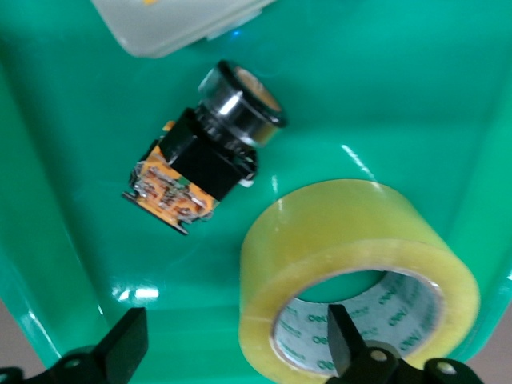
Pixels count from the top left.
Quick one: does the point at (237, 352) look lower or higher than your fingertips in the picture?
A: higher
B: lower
B: lower

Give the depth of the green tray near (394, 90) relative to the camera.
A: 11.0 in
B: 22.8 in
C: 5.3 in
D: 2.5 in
C: 5.3 in

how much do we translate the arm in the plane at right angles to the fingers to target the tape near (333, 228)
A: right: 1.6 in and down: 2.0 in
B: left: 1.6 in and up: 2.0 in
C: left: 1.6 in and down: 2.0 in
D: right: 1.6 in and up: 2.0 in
D: right: 1.6 in and up: 2.0 in

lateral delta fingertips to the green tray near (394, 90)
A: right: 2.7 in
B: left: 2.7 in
A: right: 2.7 in

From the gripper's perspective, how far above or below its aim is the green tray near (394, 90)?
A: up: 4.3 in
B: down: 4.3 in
A: up: 4.3 in

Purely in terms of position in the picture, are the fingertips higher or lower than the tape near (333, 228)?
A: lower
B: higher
A: lower

